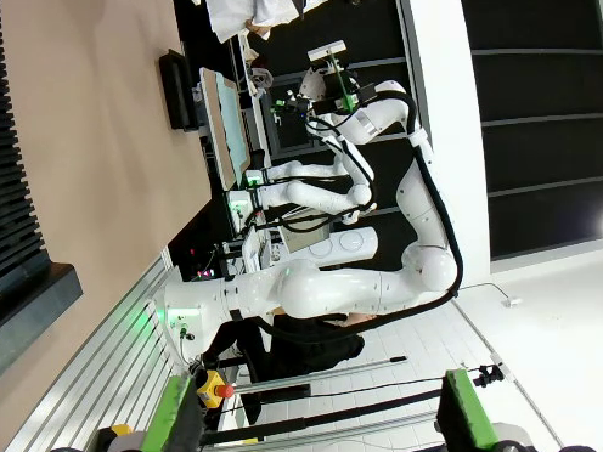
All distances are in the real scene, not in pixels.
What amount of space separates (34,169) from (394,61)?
5108 millimetres

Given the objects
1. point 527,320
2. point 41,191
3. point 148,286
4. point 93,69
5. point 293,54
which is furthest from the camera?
point 293,54

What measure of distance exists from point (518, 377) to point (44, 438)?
13.147 feet

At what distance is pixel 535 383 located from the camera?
3.383m

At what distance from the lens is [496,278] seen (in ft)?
17.688

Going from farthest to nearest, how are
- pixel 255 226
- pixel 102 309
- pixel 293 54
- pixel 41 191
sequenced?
1. pixel 293 54
2. pixel 255 226
3. pixel 102 309
4. pixel 41 191

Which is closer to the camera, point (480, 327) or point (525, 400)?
point (525, 400)

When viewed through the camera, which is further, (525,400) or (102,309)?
(525,400)

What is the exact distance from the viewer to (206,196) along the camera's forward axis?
1.113 metres

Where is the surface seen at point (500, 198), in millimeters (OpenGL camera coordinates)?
(2570, 385, -5322)

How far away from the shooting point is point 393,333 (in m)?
4.787

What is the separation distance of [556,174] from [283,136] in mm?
3633

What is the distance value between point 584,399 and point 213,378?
338.5cm

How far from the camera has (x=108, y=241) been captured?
0.532m

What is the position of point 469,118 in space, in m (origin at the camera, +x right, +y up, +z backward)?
(1.954, 1.287, -4.816)

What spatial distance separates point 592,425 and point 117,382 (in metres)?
3.515

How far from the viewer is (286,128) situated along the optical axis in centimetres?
521.8

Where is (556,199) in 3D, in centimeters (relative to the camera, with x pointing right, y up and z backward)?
(346.3, 40.9, -532.6)

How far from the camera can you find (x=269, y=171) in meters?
3.028

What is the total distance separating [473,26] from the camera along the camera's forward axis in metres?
4.696

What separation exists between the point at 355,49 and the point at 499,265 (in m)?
3.353

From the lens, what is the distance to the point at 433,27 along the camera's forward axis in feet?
14.736

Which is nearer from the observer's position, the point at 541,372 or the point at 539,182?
the point at 541,372
